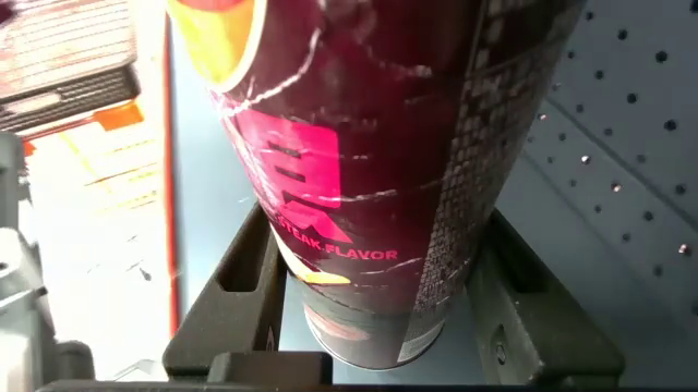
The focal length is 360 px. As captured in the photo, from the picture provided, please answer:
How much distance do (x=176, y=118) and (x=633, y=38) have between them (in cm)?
36.8

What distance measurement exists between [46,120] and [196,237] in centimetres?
48.9

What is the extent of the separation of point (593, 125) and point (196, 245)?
0.290 meters

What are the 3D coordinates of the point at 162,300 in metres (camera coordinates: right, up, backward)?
(-0.130, -0.074, -0.248)

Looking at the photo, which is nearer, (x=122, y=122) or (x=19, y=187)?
(x=19, y=187)

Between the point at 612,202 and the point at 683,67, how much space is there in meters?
0.090

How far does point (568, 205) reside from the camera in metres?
0.268

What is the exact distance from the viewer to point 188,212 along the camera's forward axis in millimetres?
291

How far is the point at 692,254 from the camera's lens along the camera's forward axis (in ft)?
0.634

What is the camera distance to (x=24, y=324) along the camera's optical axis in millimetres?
341

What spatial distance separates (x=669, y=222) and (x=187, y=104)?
405 millimetres

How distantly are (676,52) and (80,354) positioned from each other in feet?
1.859

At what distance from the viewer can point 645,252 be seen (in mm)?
219

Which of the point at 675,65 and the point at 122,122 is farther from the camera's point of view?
the point at 122,122

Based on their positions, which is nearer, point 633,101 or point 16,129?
point 633,101

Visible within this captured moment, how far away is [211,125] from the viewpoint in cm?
35.1

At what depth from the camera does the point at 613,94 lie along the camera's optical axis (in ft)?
0.680

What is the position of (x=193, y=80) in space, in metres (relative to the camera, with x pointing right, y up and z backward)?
(-0.173, 0.128, -0.395)

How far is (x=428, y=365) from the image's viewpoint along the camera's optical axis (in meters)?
0.216

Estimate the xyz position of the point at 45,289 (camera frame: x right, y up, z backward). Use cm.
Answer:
(-32.5, -10.1, -38.0)

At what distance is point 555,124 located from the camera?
10.06 inches

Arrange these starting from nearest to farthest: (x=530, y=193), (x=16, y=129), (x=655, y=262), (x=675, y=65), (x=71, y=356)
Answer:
(x=675, y=65), (x=655, y=262), (x=530, y=193), (x=71, y=356), (x=16, y=129)

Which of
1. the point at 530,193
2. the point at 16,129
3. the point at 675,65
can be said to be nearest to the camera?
the point at 675,65
